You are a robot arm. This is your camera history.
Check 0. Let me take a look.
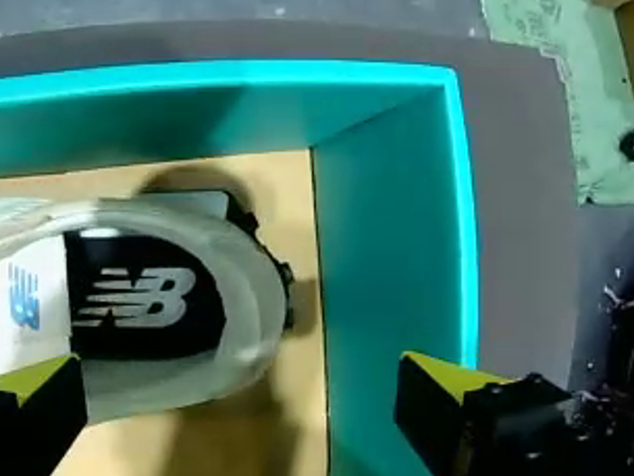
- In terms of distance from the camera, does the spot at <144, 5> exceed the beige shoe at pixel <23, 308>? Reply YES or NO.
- YES
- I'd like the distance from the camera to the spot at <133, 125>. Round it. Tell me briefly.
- Roughly 14cm from the viewpoint.
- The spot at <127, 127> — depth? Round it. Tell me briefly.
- Looks like 14cm.
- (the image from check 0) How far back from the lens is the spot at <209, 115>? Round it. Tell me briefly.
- Roughly 14cm.
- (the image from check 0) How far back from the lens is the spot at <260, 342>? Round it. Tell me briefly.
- Looks like 13cm.
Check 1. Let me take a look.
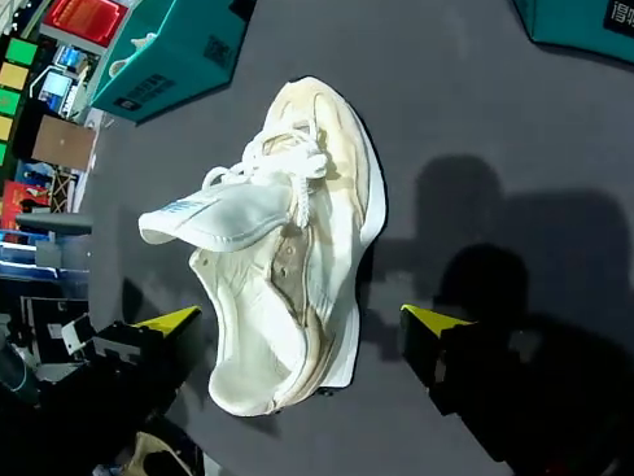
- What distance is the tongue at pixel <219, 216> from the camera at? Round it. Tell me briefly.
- 13cm or so.
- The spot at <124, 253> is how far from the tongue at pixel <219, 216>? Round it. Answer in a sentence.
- That's roughly 52cm.
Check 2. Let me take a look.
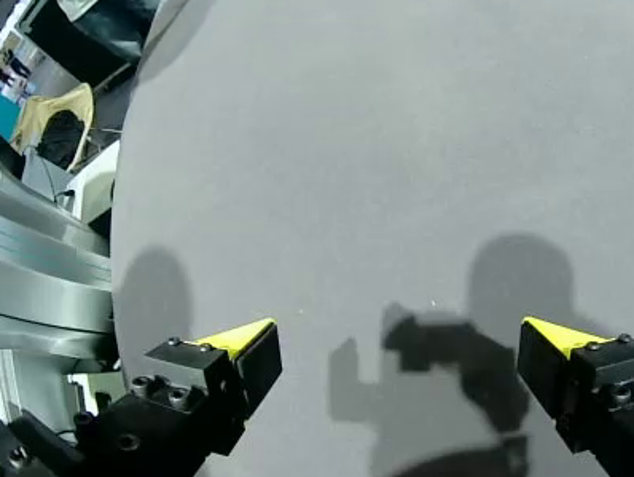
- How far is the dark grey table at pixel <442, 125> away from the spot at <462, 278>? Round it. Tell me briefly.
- ~12cm
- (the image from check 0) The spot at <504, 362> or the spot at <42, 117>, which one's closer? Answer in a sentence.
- The spot at <42, 117> is closer.
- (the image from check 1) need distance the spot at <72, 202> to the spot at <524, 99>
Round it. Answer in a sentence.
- The distance is about 550cm.
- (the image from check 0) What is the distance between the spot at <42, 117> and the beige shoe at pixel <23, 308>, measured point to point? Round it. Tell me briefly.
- ~7cm
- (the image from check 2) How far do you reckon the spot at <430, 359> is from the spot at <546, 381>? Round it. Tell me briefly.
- Close to 14cm.
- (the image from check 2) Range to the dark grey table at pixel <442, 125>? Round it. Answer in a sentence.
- Its depth is about 24cm.
